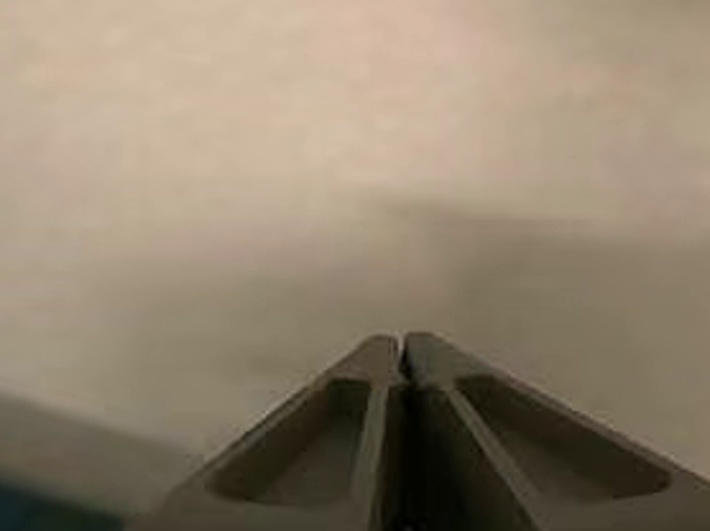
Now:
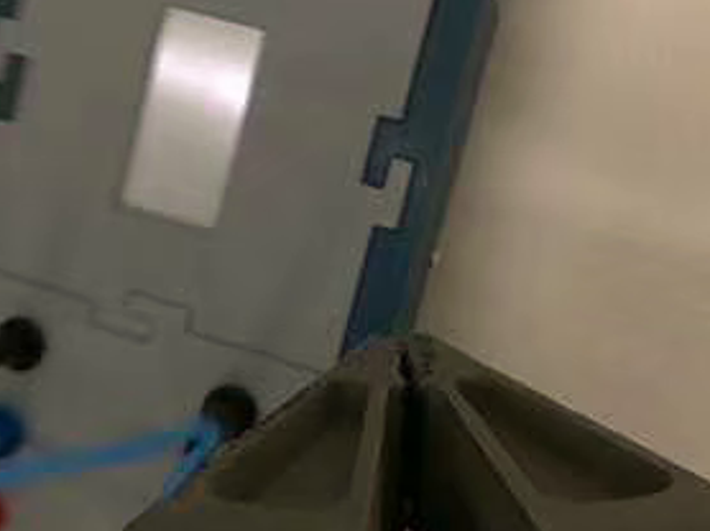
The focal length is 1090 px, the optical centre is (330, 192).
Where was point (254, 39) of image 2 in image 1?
out of view
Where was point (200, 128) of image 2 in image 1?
out of view
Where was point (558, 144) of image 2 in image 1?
out of view
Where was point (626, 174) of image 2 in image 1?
out of view
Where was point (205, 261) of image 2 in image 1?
out of view
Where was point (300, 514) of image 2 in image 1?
on the gripper
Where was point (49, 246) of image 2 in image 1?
out of view
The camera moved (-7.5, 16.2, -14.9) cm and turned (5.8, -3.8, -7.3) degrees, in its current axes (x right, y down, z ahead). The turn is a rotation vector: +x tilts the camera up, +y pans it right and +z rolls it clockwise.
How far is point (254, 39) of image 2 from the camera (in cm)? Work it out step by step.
Match in image 1: out of view, so can't triangulate
Depth by eye ≈ 25.9 cm
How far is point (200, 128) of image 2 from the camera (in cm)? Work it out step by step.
Match in image 1: out of view, so can't triangulate
Depth by eye ≈ 26.2 cm
